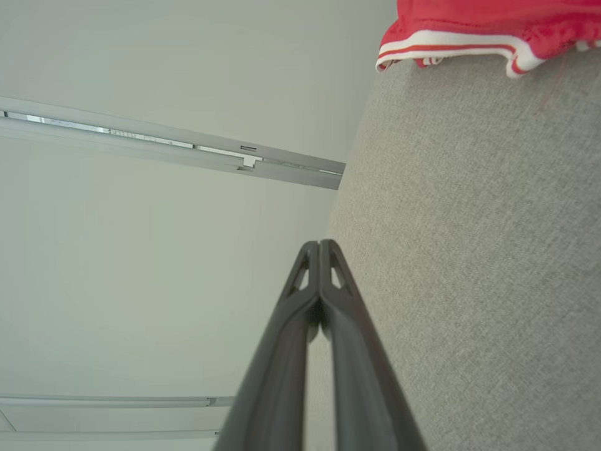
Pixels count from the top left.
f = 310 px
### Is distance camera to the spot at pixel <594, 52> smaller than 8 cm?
no

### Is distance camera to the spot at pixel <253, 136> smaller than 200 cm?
yes

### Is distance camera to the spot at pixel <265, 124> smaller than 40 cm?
no

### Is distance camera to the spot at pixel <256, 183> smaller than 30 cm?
no

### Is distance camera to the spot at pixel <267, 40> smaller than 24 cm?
no

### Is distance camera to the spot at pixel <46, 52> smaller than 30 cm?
no

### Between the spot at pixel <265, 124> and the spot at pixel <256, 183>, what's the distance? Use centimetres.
13.3

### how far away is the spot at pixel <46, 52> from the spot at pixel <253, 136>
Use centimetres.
38.9

